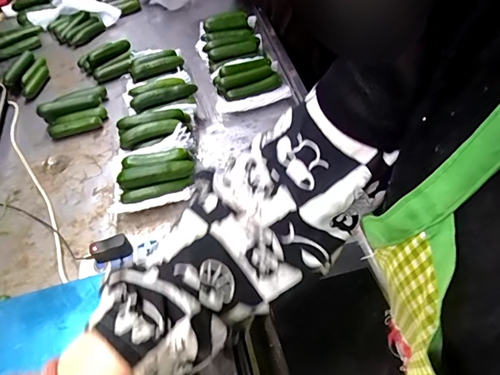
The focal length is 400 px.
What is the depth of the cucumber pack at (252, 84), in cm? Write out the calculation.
Edges: (216, 106), (291, 91)
Actual size: about 16.9 cm
Size in the image = sqrt((291 - 216)^2 + (106 - 91)^2) = 76 px
Depth = focal length * actual size / size in the image = 400 * 16.9 / 76 = 88.9 cm
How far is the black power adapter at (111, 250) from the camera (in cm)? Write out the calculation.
Edges: (91, 256), (130, 243)
Actual size: about 6.3 cm
Size in the image = sqrt((130 - 91)^2 + (256 - 243)^2) = 41 px
Depth = focal length * actual size / size in the image = 400 * 6.3 / 41 = 61.5 cm
